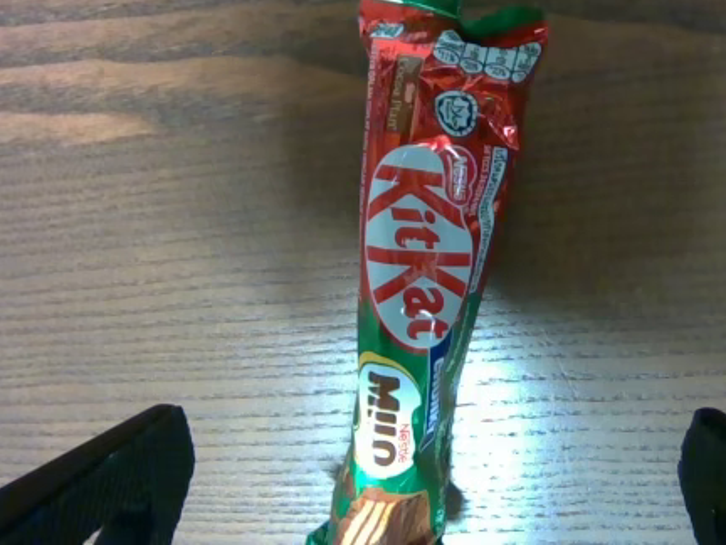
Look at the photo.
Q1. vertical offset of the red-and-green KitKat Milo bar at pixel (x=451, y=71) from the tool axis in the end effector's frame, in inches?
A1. 2.2 in up.

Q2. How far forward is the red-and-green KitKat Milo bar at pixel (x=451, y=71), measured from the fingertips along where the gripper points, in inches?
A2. 1.4 in forward.

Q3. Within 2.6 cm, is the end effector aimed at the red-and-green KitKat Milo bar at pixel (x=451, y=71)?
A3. No.

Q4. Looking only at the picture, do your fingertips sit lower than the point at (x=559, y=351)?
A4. Yes.

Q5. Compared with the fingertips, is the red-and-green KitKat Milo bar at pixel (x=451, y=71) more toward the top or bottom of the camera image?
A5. Top.

